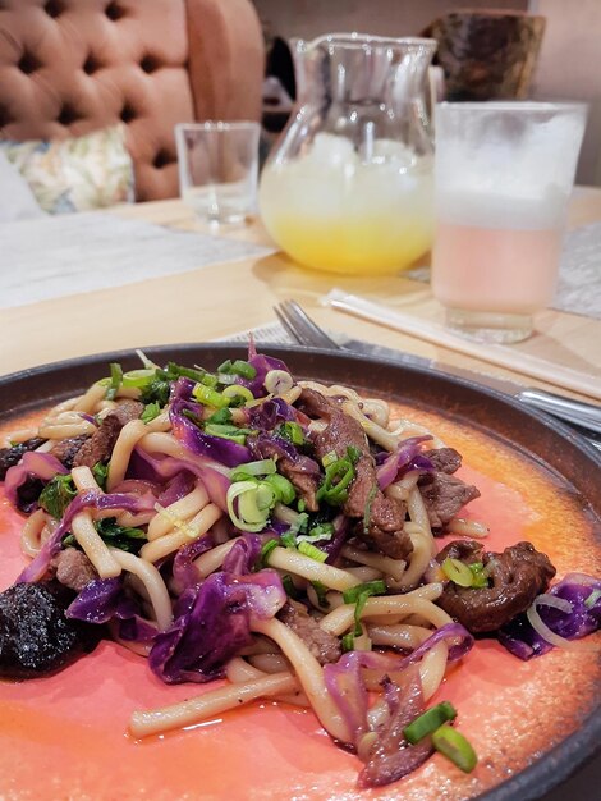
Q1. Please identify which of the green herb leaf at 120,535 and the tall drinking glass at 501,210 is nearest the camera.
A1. The green herb leaf

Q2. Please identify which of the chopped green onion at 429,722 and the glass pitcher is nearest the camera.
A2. The chopped green onion

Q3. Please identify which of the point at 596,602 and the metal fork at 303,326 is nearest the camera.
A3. The point at 596,602

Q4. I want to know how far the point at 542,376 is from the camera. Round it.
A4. 59cm

